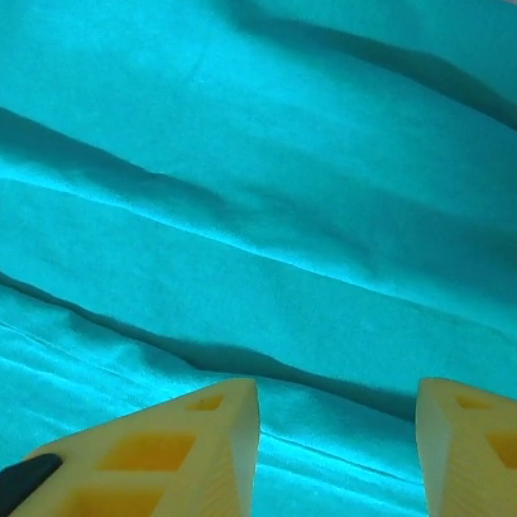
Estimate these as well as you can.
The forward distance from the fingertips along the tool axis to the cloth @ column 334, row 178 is 0.065 meters.
